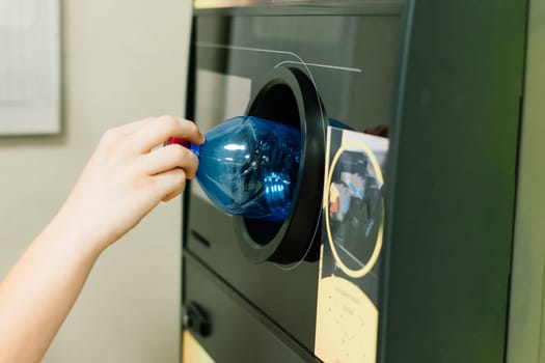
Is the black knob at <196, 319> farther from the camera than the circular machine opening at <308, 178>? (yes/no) yes
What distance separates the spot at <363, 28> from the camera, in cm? 91.5 cm
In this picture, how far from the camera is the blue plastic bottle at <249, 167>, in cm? 104.1 cm
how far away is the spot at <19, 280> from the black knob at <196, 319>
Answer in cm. 34.4 cm
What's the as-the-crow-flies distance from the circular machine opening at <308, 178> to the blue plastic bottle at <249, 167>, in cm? 8.4 cm
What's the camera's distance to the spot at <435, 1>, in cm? 85.6 cm
